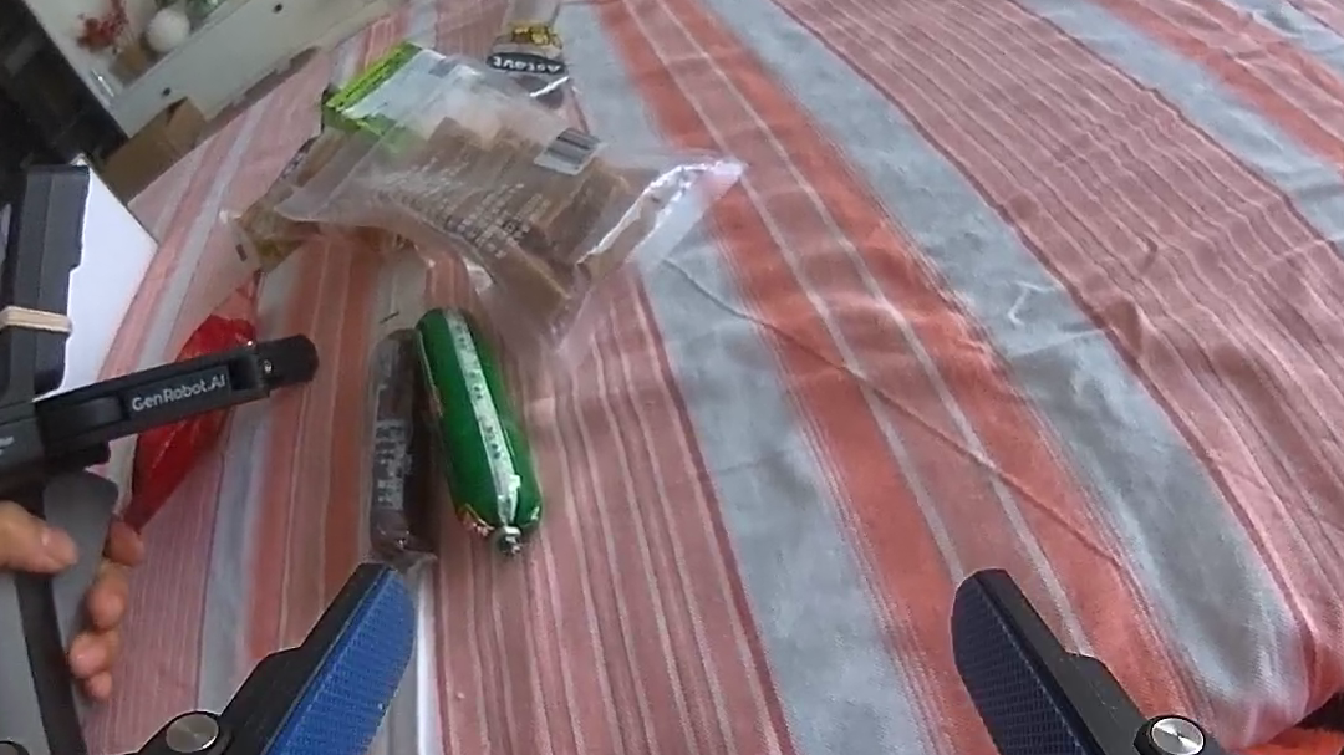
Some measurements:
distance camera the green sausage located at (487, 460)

About 20 cm

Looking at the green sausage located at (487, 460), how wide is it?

About 2 cm

